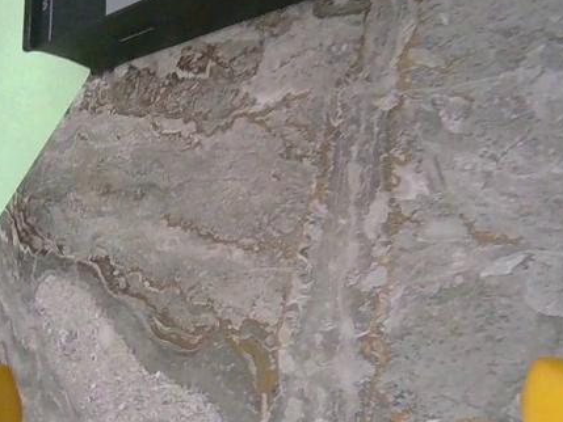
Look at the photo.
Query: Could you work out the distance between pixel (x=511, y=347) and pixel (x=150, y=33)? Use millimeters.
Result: 193
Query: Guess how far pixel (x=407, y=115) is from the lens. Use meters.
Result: 0.182
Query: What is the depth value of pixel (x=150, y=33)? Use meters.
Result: 0.231
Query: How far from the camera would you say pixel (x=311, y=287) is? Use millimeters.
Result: 198
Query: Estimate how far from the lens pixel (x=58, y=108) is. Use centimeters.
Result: 29.3
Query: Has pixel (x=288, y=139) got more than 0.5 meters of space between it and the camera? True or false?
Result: false
